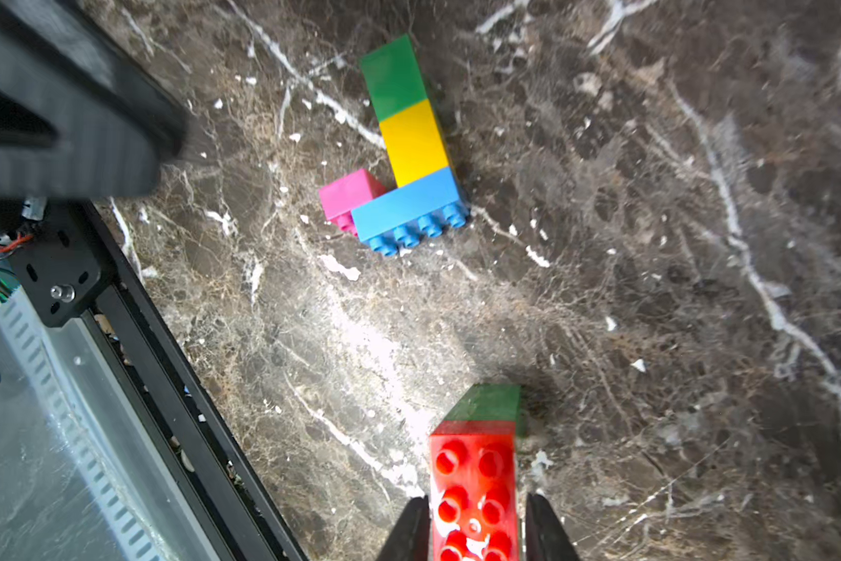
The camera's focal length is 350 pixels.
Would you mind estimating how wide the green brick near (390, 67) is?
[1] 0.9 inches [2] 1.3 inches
2

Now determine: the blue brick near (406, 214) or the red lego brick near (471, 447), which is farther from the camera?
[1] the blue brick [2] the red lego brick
1

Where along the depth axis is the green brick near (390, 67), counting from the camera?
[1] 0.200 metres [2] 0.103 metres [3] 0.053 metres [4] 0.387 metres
1

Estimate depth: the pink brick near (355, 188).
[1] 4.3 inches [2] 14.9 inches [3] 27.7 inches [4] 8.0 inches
4

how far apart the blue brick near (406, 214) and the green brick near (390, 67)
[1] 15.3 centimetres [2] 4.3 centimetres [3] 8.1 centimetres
3

